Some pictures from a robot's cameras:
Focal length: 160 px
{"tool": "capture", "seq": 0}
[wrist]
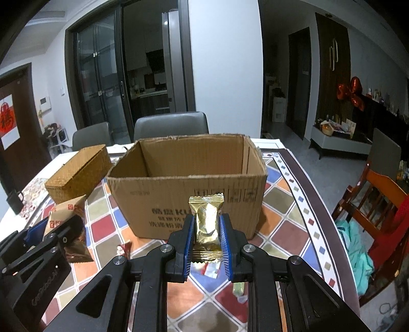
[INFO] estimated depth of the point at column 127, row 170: 26.7 cm
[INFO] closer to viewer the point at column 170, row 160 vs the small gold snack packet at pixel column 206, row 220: the small gold snack packet at pixel column 206, row 220
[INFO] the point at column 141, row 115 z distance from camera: 323.2 cm
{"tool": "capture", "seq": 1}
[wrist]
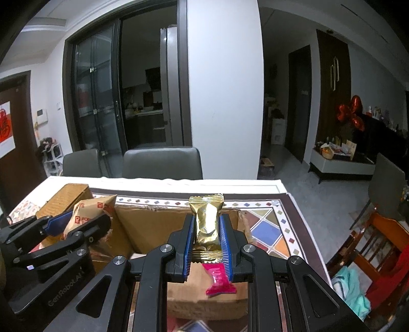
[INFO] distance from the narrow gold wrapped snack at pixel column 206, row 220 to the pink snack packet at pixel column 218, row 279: 18.9 cm
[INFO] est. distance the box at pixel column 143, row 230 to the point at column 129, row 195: 31.1 cm
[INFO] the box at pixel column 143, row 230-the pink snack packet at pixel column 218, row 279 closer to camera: the pink snack packet
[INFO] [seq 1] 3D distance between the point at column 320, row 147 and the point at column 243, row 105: 142.6 cm
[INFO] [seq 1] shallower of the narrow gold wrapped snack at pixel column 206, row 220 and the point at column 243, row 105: the narrow gold wrapped snack at pixel column 206, row 220
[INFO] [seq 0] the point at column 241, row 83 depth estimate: 113.9 cm
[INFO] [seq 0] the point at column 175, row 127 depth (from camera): 69.9 cm
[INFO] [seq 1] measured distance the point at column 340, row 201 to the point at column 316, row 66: 193.2 cm
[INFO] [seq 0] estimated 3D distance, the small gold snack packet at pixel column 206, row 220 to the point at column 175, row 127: 66.0 cm
